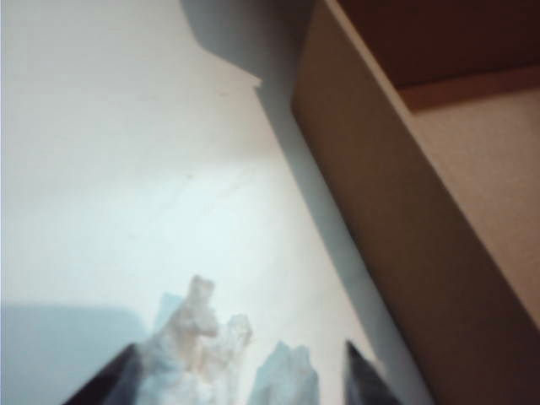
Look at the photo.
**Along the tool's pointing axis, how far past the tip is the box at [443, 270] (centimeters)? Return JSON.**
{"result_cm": 2.6}

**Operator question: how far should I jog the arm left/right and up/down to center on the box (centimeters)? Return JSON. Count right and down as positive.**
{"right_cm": 5.8, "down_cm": -0.7}

